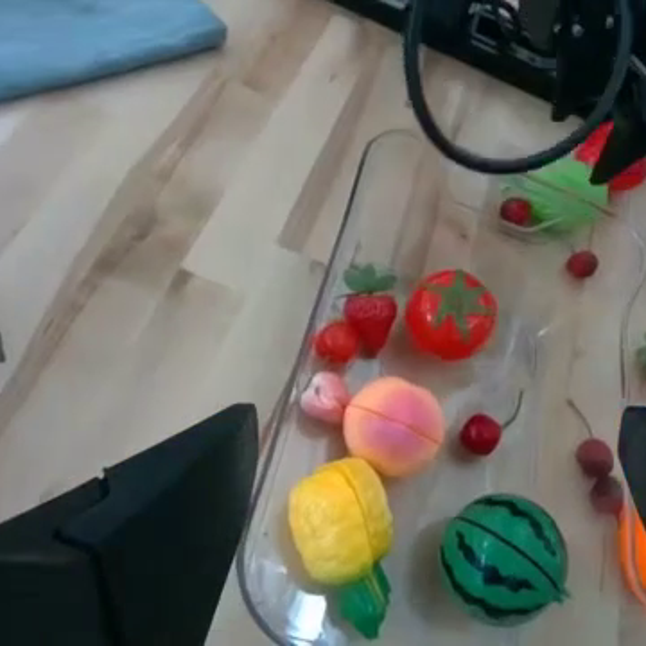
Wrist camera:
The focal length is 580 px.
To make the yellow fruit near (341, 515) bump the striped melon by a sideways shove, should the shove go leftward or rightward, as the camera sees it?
rightward
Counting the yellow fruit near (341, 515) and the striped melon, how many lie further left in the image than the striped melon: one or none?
one
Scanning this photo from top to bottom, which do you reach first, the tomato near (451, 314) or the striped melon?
the tomato
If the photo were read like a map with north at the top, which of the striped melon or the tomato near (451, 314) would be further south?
the striped melon
